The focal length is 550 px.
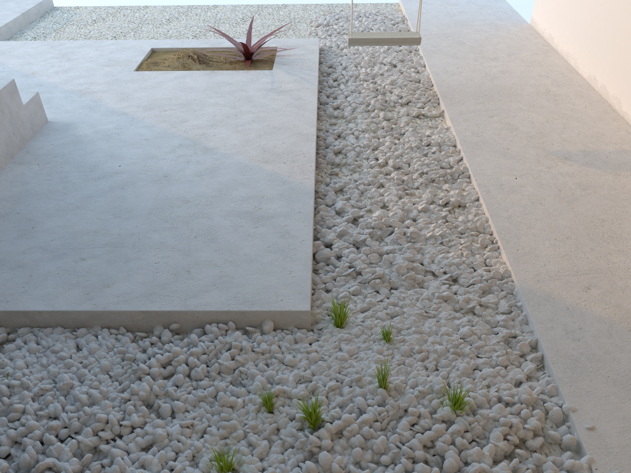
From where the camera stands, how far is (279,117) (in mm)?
3476

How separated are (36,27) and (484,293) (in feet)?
17.2

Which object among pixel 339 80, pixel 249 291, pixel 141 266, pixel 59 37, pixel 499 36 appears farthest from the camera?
pixel 59 37

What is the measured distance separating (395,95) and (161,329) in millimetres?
2538

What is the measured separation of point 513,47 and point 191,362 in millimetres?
4009

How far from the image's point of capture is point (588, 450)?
1.60m

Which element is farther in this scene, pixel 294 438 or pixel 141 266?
pixel 141 266

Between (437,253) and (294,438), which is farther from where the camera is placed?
(437,253)

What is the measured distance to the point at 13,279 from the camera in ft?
7.24

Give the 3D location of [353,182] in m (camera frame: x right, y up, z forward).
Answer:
(0.21, 0.29, 3.03)

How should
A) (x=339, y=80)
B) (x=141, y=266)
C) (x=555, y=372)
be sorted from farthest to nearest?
(x=339, y=80) → (x=141, y=266) → (x=555, y=372)

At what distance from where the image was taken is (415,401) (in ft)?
5.69

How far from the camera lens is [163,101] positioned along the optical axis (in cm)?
371

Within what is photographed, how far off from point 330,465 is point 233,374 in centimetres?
51

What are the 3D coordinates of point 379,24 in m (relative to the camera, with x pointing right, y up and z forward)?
(0.59, 1.96, 5.37)

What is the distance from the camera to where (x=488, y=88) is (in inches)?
156

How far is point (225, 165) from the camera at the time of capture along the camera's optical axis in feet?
9.75

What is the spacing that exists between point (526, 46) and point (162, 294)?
3.91 metres

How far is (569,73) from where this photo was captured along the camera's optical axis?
13.8 feet

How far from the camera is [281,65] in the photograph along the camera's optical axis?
4254 millimetres

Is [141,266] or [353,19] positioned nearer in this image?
[141,266]

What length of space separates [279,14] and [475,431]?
5154 millimetres

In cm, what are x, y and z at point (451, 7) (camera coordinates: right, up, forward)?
(135, 226, 576)
